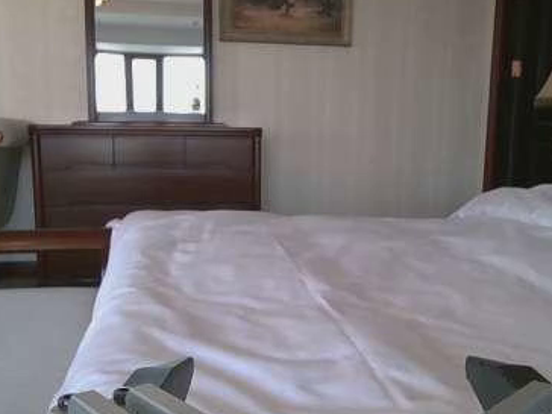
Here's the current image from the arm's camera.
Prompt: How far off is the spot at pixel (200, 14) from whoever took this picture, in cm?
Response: 348.4cm or so.

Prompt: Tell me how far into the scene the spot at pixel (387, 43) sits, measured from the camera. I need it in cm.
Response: That's 373.3cm.

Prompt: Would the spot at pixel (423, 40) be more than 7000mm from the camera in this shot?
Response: no

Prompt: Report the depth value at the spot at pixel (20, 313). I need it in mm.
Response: 1343mm.

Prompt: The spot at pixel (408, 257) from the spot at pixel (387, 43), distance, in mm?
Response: Estimated: 2851mm.

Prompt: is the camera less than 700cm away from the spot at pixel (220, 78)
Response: yes

